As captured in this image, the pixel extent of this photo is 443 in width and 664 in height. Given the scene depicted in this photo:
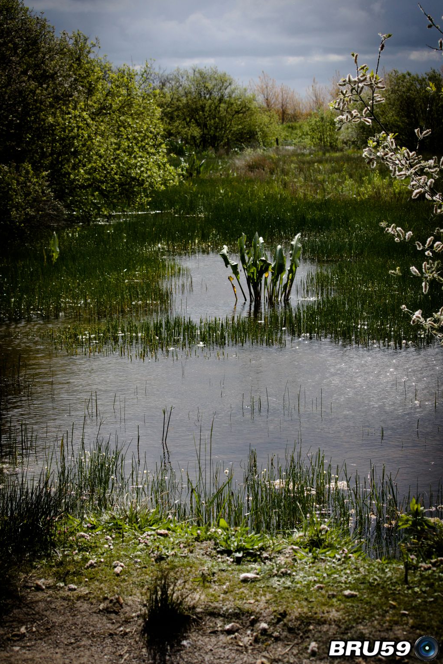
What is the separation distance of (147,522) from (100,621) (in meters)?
1.09

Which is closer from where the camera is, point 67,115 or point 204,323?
point 204,323

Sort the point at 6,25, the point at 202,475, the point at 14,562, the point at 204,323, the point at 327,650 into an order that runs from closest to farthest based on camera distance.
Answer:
1. the point at 327,650
2. the point at 14,562
3. the point at 202,475
4. the point at 204,323
5. the point at 6,25

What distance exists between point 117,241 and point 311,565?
1451 cm

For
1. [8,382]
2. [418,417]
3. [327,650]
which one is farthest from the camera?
[8,382]

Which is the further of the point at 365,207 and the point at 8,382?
the point at 365,207

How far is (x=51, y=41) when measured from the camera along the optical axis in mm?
17641

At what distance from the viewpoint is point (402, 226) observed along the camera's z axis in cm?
1667

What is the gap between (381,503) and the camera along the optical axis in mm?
4786

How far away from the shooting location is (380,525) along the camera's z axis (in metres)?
4.36

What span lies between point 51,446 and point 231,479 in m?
1.87

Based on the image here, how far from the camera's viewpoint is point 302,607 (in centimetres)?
323

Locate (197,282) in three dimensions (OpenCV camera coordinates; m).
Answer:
(-0.51, -1.07, 13.65)

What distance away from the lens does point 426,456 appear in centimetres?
570

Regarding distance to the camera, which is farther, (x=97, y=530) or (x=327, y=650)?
(x=97, y=530)

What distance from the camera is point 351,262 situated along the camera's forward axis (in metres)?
14.6

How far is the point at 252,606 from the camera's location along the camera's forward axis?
3.28 m

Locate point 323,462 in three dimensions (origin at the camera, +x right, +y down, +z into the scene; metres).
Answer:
(0.82, 1.06, 5.18)

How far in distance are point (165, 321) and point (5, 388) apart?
324 cm

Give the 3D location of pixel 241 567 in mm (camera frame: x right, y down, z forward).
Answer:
(114, 1356, 3685)

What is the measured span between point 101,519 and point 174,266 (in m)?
10.6

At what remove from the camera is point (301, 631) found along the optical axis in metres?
3.08

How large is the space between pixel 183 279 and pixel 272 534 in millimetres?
9844
